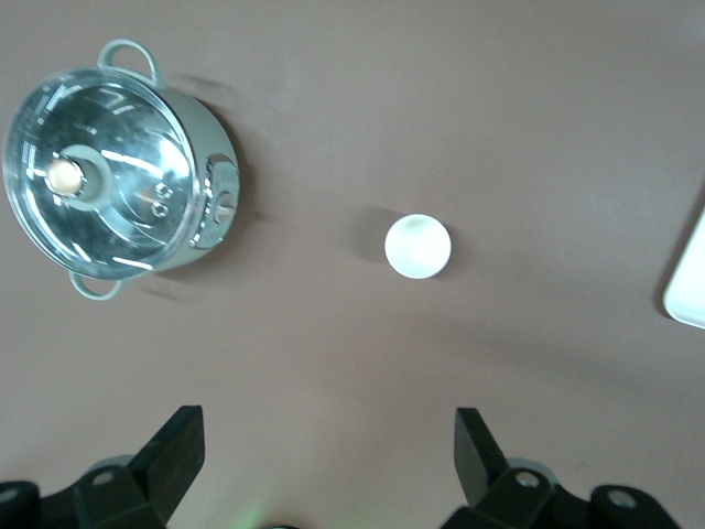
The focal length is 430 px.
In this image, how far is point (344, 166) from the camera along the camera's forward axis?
584mm

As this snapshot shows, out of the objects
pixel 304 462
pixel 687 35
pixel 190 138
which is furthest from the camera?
pixel 304 462

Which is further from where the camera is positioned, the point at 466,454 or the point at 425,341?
the point at 425,341

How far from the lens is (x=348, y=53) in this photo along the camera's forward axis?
556 mm

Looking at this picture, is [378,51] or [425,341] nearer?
[378,51]

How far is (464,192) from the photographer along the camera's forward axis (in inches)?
22.44

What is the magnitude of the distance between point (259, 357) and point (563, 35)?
598 mm

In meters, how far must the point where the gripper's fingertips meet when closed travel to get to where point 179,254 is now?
0.414

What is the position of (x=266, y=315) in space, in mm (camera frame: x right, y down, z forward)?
(-134, 69, 637)

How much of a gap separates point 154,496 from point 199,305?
0.560 meters

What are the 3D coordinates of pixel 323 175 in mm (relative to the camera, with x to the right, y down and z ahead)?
(-45, -129, 589)

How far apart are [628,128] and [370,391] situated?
0.494 meters

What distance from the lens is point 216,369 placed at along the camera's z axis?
66.4 cm

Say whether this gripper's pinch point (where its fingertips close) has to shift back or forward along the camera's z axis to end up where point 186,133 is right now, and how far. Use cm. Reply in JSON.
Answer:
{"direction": "forward", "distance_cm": 30.4}

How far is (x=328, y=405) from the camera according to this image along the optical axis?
651 millimetres

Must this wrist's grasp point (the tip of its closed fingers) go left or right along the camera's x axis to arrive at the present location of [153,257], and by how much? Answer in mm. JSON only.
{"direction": "left", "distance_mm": 233}

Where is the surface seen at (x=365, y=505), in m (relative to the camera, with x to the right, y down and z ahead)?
(0.015, 0.375, 0.674)

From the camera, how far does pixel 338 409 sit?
65.0cm

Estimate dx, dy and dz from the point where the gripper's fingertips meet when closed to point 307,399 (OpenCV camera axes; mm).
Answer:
(-63, 137, 489)

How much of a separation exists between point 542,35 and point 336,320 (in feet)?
1.502

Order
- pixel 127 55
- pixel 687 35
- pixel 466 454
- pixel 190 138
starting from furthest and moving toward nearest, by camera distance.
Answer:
pixel 127 55 > pixel 687 35 > pixel 190 138 > pixel 466 454

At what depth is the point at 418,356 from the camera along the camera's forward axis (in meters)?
0.619

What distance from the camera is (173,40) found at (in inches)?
22.85

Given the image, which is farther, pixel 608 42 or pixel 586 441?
pixel 586 441

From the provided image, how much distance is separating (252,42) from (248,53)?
15mm

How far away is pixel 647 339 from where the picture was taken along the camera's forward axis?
575mm

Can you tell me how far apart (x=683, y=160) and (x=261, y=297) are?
587mm
